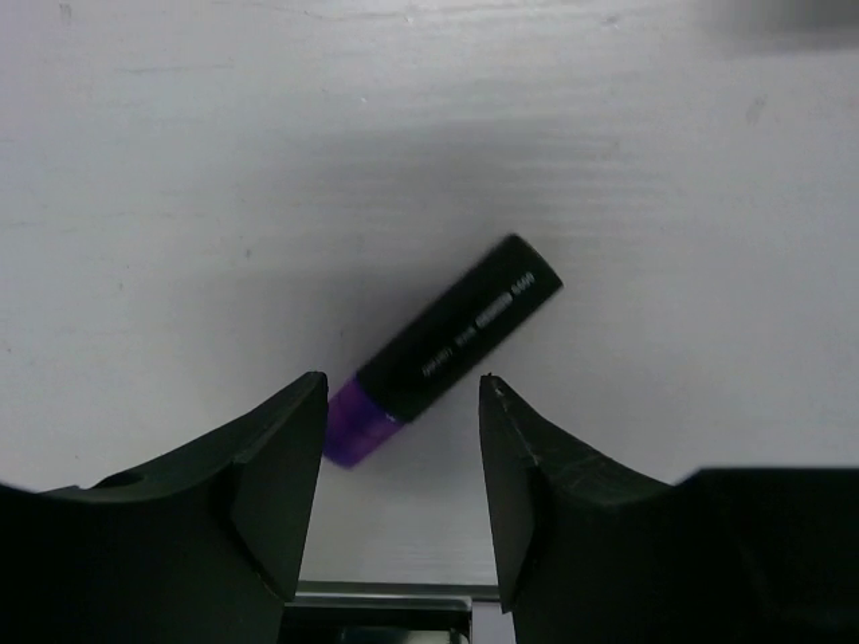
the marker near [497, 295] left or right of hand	right
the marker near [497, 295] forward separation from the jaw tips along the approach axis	3 cm
